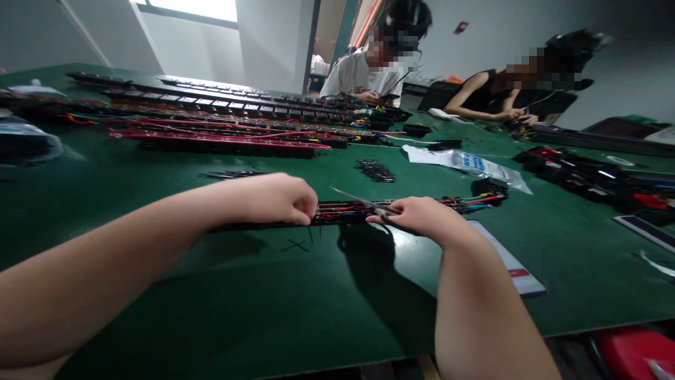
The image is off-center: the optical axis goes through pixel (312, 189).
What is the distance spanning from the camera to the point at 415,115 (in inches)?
41.76

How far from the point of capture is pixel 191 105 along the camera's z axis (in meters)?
0.602

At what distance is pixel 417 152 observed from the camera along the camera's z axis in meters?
0.601

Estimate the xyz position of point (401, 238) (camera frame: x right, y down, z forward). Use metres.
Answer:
(0.164, 0.120, 0.312)

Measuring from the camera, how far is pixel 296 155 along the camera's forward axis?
18.60 inches

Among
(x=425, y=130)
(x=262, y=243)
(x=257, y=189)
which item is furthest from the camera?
(x=425, y=130)

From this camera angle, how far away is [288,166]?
0.442 metres

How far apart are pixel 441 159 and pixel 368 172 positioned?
318 mm

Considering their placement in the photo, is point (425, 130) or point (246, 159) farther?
point (425, 130)

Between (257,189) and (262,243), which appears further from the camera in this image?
(262,243)

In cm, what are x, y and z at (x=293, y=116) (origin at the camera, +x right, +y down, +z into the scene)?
(-7.4, -37.3, 65.3)

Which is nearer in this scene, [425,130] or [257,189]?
[257,189]

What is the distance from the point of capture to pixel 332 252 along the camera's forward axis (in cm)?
27.1

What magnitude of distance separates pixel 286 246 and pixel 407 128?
2.557 ft

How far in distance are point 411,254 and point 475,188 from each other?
1.217ft

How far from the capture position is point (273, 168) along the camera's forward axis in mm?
426

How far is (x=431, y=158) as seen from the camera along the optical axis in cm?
57.6

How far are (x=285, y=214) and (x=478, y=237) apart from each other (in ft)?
0.710

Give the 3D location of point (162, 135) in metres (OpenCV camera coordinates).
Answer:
(-0.363, -0.173, 0.406)

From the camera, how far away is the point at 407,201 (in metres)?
0.255

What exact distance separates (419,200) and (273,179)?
215 millimetres

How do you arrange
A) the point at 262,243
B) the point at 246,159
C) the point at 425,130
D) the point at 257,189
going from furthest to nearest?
the point at 425,130
the point at 246,159
the point at 262,243
the point at 257,189

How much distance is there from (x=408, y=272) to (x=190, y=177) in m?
0.465
